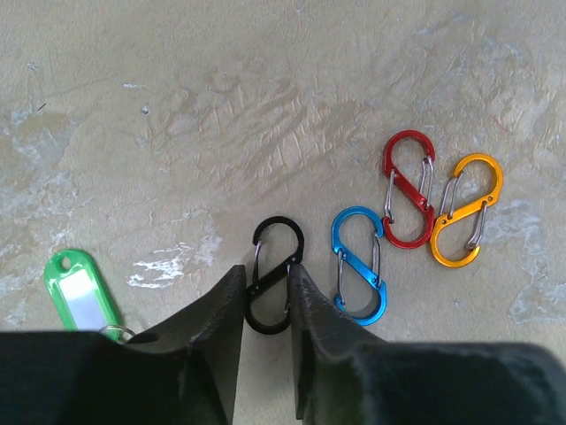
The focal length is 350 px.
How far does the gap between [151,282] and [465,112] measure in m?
0.160

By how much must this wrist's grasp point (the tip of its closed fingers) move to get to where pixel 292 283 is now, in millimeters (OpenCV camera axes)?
(10, 0, -20)

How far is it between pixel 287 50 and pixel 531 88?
112 mm

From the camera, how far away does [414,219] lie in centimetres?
15.2

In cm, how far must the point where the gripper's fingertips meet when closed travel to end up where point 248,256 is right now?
1.2

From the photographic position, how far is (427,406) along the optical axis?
0.028 metres

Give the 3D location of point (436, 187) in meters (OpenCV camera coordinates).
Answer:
(0.066, -0.013, 0.153)

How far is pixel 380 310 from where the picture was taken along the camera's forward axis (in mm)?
149

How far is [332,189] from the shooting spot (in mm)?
153

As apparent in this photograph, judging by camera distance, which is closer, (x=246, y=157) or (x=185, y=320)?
(x=185, y=320)

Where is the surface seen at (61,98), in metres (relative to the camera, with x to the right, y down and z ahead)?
(-0.101, -0.052, 0.152)

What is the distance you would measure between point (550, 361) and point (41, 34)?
204mm

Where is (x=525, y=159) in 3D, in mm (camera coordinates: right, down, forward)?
(108, -25, 154)

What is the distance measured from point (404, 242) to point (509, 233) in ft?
0.163

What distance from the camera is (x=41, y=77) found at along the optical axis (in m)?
0.152

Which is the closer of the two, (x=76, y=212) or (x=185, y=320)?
(x=185, y=320)

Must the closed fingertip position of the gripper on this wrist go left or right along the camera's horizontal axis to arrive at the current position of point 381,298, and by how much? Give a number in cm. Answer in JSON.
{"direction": "right", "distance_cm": 4.9}

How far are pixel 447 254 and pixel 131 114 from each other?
0.507 ft

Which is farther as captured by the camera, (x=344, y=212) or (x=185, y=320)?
(x=344, y=212)

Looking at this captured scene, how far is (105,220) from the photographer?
0.153 meters

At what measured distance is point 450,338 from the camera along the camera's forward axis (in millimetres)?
32

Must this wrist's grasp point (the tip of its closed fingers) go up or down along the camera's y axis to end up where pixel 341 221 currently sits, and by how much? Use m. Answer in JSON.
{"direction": "up", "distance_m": 0.022}

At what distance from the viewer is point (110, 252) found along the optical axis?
0.153 metres

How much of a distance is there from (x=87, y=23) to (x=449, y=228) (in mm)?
186

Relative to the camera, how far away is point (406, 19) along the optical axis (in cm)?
15.3
